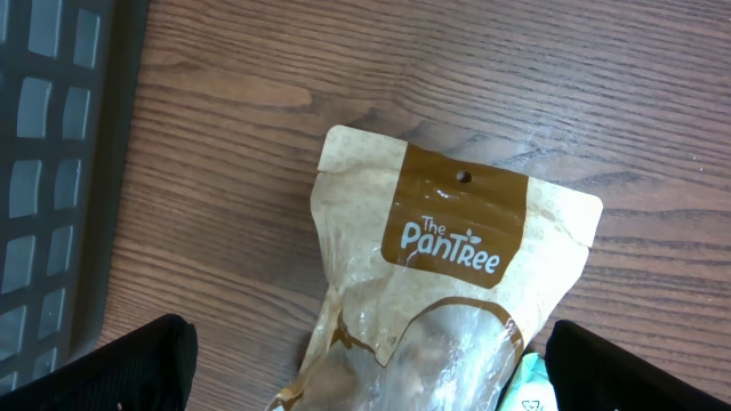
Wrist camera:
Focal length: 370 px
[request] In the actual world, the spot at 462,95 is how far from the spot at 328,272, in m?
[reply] 0.123
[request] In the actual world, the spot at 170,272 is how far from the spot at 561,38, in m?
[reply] 0.275
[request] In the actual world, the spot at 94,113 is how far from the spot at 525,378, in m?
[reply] 0.275
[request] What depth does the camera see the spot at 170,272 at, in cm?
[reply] 24.6
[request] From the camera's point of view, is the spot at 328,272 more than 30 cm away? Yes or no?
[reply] no
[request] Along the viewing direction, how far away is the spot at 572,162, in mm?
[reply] 204
